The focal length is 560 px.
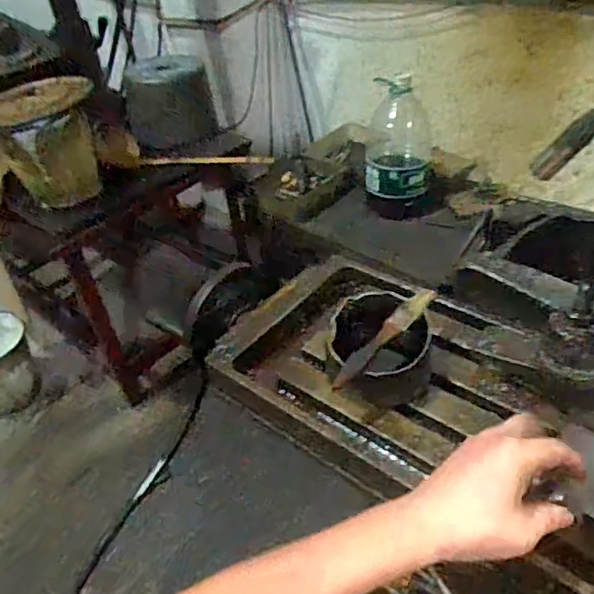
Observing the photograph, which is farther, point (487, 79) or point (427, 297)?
point (487, 79)

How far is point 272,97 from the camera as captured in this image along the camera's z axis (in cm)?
213.2

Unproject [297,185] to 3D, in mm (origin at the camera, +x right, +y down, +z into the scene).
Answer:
(1, -335, 1691)

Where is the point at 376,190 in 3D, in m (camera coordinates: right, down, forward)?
(0.216, -0.289, 1.528)

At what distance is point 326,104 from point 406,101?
76.3 centimetres

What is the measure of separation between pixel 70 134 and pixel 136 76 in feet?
0.849

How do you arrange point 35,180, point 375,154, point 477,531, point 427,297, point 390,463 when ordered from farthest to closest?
1. point 375,154
2. point 35,180
3. point 427,297
4. point 390,463
5. point 477,531

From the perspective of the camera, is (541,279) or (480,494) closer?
(480,494)

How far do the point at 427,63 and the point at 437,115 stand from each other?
6.17 inches

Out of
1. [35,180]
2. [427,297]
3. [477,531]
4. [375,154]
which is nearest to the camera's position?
[477,531]

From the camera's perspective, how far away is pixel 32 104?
4.022 feet

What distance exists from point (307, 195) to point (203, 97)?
0.415 metres

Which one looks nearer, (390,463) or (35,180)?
(390,463)

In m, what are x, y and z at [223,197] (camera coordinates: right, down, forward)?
(-0.236, -0.320, 1.810)

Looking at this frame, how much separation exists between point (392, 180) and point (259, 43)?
887 mm

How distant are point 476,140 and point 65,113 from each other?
1149mm

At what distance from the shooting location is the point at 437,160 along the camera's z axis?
1.611 meters

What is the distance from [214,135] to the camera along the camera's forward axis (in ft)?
5.477

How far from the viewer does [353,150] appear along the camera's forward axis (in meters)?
1.827

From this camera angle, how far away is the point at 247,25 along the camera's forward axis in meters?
1.993

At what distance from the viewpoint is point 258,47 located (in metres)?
2.035

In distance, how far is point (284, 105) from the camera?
7.069 ft

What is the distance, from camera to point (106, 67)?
169.6 centimetres
